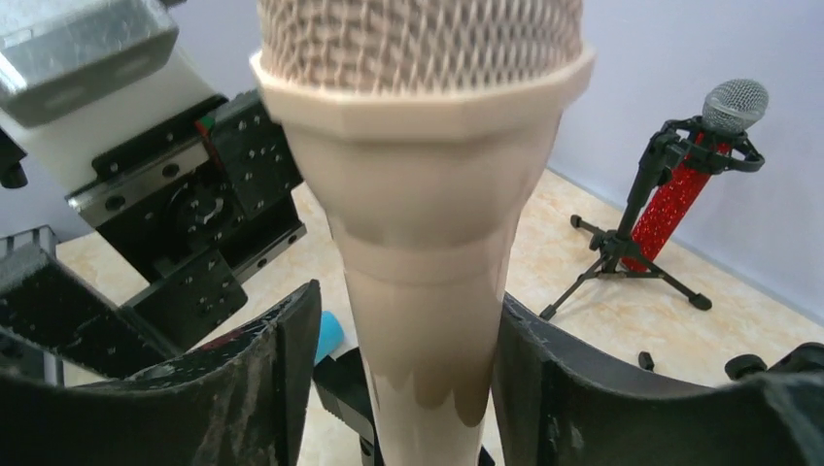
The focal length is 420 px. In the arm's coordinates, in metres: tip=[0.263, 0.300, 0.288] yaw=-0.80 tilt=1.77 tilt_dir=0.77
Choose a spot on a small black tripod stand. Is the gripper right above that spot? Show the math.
Small black tripod stand: at (668, 149)
Going straight down, the gripper lands: below the image
Error right in the image ≈ 0.242 m
Error up in the image ≈ 0.246 m
Image right, in the arm's axes = (cos(yaw), sin(yaw)) = (cos(-0.80), sin(-0.80)) = (0.697, -0.717)
Image up, in the arm's axes = (-sin(yaw), cos(yaw)) = (0.717, 0.697)
Move = error right × image right + error up × image up = 0.242 × (0.697, -0.717) + 0.246 × (0.717, 0.697) = (0.345, -0.002) m
Goal = tip + move = (0.263, 0.300) + (0.345, -0.002) = (0.608, 0.298) m
Length of the move = √(0.345² + (-0.002)²) = 0.345 m
Lined up (within 0.02 m)? 0.345 ≥ 0.02, so no
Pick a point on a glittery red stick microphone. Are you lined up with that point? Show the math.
Glittery red stick microphone: at (737, 101)
Going straight down, the gripper lands: below the image
Error right in the image ≈ 0.311 m
Error up in the image ≈ 0.277 m
Image right, in the arm's axes = (cos(yaw), sin(yaw)) = (cos(-0.80), sin(-0.80)) = (0.697, -0.717)
Image up, in the arm's axes = (-sin(yaw), cos(yaw)) = (0.717, 0.697)
Move = error right × image right + error up × image up = 0.311 × (0.697, -0.717) + 0.277 × (0.717, 0.697) = (0.415, -0.030) m
Goal = tip + move = (0.263, 0.300) + (0.415, -0.030) = (0.678, 0.270) m
Length of the move = √(0.415² + (-0.030)²) = 0.416 m
Lined up (within 0.02 m)? 0.416 ≥ 0.02, so no
